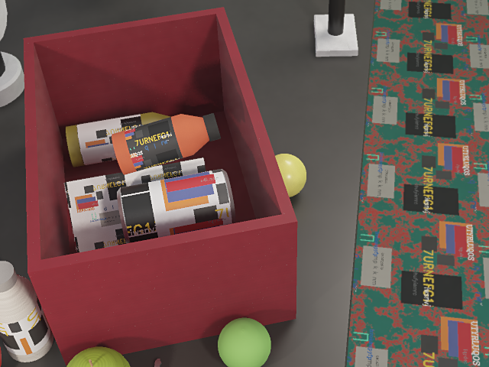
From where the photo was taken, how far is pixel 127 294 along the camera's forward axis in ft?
2.517

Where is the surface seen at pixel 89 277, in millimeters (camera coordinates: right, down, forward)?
(-150, 90, 735)

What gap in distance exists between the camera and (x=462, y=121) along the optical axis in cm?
229.2

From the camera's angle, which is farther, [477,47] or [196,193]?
[477,47]

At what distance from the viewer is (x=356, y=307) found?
185.2 centimetres

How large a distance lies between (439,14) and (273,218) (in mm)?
2133

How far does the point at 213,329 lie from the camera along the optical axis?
0.844 meters

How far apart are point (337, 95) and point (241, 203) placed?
10.06 inches

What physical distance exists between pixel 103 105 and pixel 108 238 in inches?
10.13

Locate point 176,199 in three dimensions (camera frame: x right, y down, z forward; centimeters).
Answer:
(-7.2, 1.7, 81.3)

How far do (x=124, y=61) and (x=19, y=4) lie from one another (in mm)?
424

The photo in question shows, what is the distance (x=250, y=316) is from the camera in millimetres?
841

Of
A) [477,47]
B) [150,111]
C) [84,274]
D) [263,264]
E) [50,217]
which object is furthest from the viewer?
[477,47]

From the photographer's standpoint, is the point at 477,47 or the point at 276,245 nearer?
the point at 276,245

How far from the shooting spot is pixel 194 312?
0.813 metres

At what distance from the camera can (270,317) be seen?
85.2 centimetres

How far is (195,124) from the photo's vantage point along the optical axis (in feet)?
2.772
